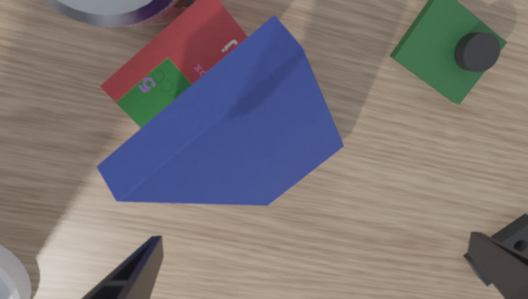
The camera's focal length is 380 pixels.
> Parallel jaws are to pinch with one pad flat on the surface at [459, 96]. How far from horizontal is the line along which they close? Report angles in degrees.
90 deg
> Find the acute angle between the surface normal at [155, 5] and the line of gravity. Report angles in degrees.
45 deg
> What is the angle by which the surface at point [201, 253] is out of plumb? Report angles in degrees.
90 deg
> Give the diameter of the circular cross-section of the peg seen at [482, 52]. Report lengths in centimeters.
2.6 centimetres
